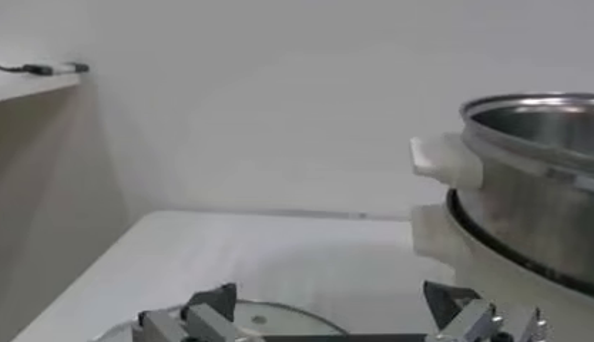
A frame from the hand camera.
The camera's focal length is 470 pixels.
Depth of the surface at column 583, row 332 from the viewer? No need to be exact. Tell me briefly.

It's roughly 25 centimetres from the lens.

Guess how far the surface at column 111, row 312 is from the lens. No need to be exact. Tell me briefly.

About 48 centimetres.

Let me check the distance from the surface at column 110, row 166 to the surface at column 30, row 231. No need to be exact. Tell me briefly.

~20 centimetres

